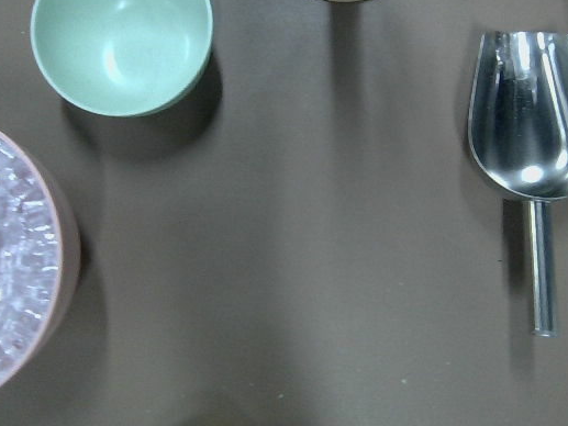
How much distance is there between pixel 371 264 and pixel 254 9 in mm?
234

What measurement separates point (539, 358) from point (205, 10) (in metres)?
0.368

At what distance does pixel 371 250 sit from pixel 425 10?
0.672ft

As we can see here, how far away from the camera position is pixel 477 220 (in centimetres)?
40.1

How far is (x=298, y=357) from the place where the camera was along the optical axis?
40.6 centimetres

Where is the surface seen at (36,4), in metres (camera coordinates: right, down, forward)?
(-0.183, -0.154, 0.377)

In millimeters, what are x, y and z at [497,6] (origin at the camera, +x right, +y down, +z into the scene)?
(177, -172, 409)

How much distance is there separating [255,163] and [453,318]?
201 millimetres

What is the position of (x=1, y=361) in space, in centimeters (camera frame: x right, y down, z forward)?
(-19.0, 10.0, 35.2)

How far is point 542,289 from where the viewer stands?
0.344 meters

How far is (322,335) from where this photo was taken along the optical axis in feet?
1.330

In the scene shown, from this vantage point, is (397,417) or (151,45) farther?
(151,45)

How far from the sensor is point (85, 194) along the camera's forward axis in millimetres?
426

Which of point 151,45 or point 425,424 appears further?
point 151,45

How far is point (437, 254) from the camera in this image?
402 millimetres

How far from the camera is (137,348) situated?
0.415 metres

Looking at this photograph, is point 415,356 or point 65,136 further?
point 65,136

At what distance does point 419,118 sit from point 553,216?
0.132 m

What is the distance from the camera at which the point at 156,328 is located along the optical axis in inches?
16.34

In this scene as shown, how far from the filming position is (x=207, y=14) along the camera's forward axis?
0.369 meters

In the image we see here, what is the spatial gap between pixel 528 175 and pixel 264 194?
204 millimetres
